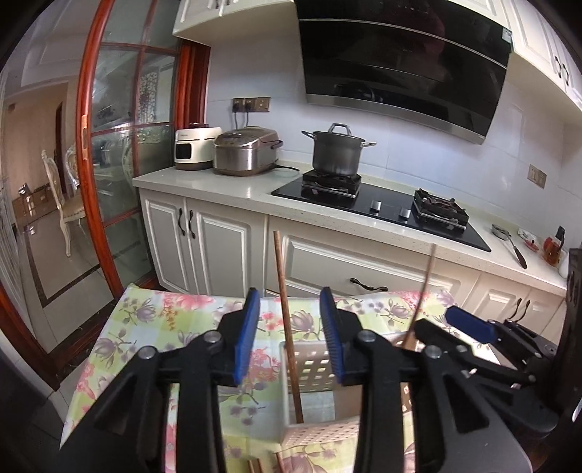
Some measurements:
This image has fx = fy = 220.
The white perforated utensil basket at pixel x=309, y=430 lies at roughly 13.7 centimetres from the camera.
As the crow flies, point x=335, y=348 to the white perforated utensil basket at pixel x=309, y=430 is 12.7 centimetres.
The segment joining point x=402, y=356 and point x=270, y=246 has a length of 71.7 centimetres.
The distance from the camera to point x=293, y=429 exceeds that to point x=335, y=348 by 4.1 centimetres.
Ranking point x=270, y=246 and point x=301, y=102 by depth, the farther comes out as point x=301, y=102.
